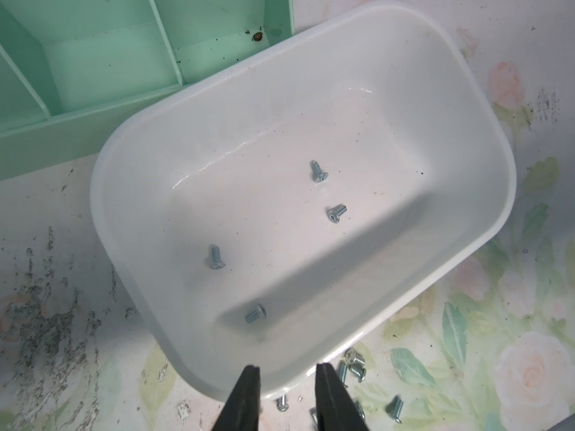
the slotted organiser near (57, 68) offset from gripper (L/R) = left 156 mm
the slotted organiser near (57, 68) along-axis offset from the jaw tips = 129 mm
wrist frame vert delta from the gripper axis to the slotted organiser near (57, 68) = up 105 mm
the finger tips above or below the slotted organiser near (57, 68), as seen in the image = below
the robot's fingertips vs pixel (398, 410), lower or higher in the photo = higher
